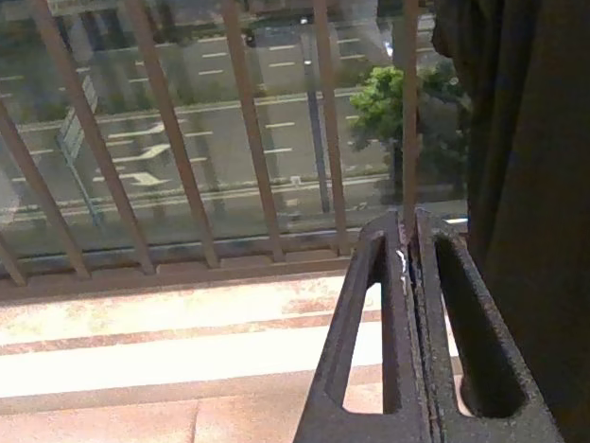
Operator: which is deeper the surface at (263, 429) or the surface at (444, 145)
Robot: Probably the surface at (263, 429).
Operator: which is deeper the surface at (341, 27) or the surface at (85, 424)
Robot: Probably the surface at (85, 424).
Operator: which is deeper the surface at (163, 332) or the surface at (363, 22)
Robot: Probably the surface at (163, 332).
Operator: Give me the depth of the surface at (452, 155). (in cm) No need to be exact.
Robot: 105 centimetres from the camera.
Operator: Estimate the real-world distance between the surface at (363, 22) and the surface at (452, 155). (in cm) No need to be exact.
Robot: I'd say 29 centimetres.
